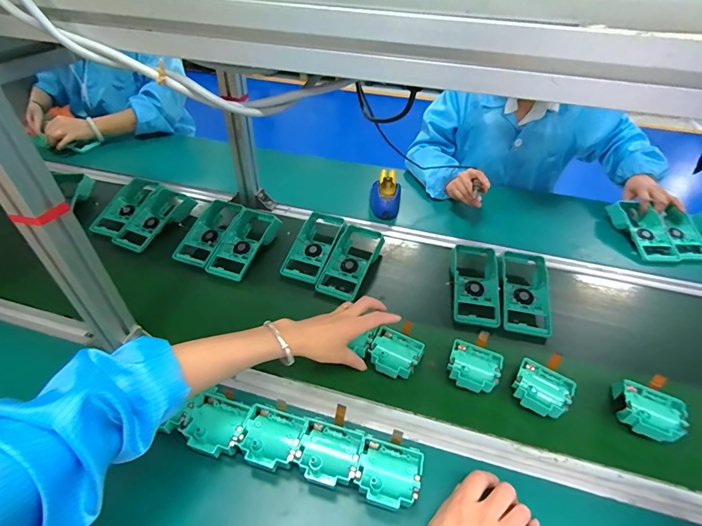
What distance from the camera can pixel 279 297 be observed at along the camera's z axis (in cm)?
70.1

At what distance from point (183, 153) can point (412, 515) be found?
118.8 centimetres

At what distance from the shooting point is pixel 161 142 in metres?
1.213

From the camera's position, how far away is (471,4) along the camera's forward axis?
21.3cm

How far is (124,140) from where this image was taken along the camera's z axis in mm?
1163

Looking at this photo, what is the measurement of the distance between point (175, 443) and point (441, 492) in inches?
13.05

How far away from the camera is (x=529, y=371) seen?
540mm

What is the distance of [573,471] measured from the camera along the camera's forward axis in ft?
1.544

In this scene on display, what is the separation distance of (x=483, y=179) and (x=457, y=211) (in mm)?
131

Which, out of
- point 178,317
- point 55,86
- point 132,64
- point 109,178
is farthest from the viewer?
point 55,86

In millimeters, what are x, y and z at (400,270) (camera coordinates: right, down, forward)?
(104, 15, 778)

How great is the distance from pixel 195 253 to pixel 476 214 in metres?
0.679

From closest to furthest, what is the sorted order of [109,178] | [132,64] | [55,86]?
[132,64] → [109,178] → [55,86]

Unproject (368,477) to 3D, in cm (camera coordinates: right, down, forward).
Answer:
(2.0, 24.6, 41.7)

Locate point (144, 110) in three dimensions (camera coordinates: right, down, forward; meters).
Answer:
(-0.666, -0.491, 1.173)

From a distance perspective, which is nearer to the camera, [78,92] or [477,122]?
[477,122]

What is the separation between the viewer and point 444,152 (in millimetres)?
1057

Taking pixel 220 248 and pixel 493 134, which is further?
pixel 493 134

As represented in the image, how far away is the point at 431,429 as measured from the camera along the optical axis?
507 mm

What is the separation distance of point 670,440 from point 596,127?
832 mm

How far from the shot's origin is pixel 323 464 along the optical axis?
0.429 metres

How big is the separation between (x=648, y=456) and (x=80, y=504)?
0.655 m

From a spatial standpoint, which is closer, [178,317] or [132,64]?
[132,64]
